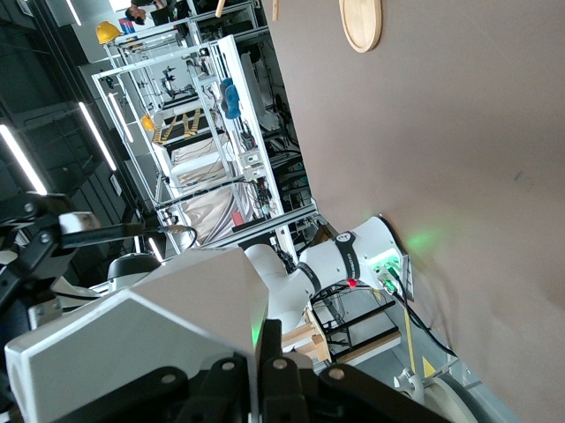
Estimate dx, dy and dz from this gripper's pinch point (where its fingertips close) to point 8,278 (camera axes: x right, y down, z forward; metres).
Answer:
(-0.226, -0.003, 0.126)

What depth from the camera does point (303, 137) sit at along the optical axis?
1420 millimetres

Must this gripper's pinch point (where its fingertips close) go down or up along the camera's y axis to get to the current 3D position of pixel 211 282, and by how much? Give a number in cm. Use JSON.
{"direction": "up", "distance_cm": 2.7}

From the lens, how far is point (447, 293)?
0.745 metres

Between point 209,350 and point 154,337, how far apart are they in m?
0.026

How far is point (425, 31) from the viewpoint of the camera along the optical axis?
1.706 ft

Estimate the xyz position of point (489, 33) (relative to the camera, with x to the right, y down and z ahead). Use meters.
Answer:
(0.253, -0.222, 0.418)

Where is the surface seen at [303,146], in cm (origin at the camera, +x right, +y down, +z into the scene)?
(8.0, -28.7, 148.0)

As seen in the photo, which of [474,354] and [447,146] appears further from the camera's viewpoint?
[474,354]

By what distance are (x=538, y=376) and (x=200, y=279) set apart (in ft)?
2.122

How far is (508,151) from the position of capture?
17.91 inches

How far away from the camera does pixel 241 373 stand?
0.113m

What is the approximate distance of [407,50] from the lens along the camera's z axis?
578 millimetres

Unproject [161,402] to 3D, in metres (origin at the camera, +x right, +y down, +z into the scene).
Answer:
(-0.037, 0.057, 0.102)

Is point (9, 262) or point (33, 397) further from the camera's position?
point (9, 262)

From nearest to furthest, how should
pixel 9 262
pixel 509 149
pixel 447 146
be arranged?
pixel 9 262, pixel 509 149, pixel 447 146

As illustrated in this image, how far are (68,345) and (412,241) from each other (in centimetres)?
78.1

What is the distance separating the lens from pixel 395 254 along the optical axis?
0.869 metres

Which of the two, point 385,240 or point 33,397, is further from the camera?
point 385,240

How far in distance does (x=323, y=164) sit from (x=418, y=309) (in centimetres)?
61.1

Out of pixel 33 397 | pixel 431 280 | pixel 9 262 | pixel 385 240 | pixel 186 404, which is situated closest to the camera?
pixel 186 404

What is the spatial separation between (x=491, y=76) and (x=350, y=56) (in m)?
0.402

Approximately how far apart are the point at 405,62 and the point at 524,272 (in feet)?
1.290

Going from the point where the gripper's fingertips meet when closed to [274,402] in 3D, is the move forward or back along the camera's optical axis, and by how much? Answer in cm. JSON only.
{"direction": "back", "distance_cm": 7.3}

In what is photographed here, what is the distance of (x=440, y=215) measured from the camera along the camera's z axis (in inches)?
26.08

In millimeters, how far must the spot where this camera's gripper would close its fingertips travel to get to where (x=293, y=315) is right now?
629

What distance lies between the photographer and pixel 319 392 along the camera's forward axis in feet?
0.356
